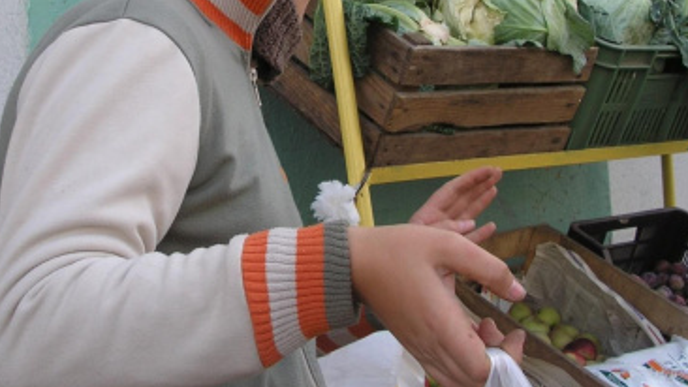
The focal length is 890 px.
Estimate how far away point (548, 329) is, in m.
2.527
